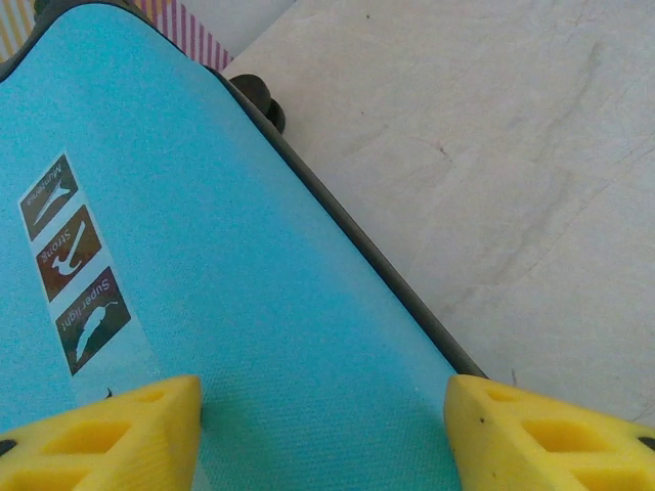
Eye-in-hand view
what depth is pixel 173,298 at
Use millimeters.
113 mm
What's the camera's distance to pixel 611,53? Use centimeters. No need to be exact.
27 cm
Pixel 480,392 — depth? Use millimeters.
79 mm
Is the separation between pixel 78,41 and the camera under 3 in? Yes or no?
No
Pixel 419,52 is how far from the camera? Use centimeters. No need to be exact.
33 cm
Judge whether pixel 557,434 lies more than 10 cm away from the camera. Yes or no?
No
